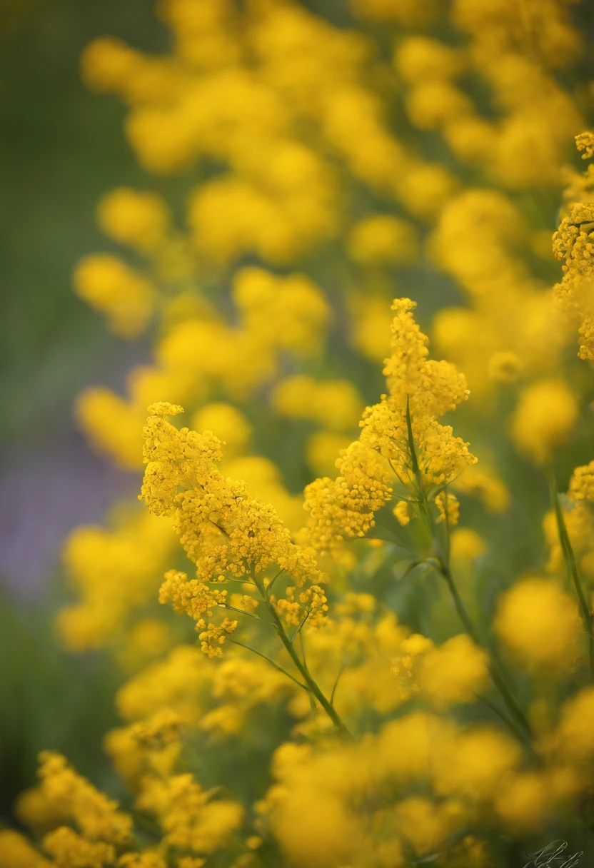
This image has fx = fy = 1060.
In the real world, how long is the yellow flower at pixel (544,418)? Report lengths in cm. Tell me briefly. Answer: About 3.1 centimetres, I think.
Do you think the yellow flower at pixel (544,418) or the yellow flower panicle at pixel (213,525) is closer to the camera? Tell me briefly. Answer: The yellow flower panicle, by the look of it.
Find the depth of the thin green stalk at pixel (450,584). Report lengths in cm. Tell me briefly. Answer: Estimated at 33.7 centimetres.
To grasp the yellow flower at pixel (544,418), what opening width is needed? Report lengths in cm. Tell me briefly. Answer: Looks like 2.2 centimetres.
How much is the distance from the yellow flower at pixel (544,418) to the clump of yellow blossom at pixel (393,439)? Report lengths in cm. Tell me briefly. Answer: 7.7 centimetres or so.
